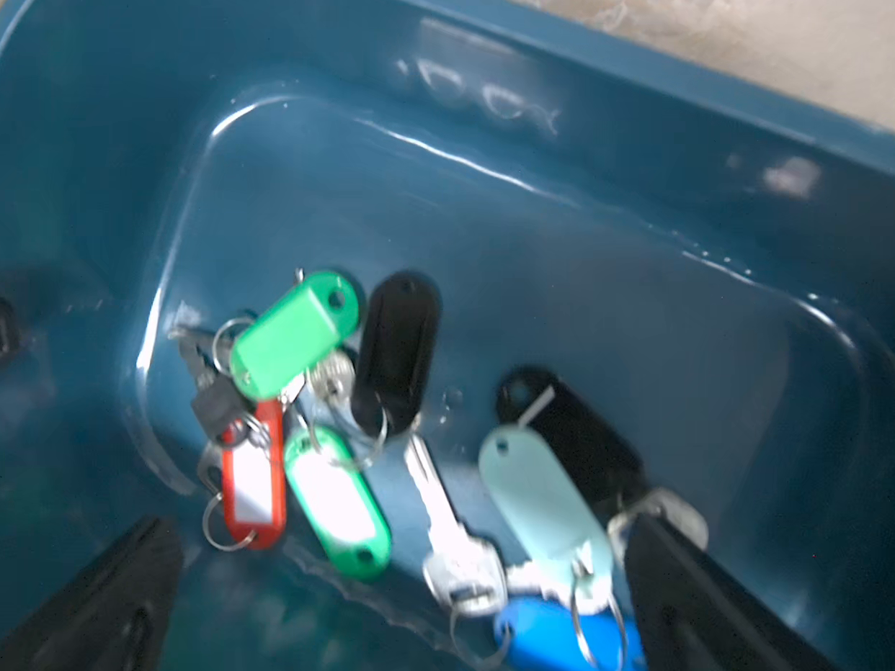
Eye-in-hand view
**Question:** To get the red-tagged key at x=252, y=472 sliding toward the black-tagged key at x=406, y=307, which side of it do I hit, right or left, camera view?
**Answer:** left

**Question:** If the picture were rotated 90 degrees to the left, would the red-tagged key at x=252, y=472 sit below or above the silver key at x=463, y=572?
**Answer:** below

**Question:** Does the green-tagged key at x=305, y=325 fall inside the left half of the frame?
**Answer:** yes

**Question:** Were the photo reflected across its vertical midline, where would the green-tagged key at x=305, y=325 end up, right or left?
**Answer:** right

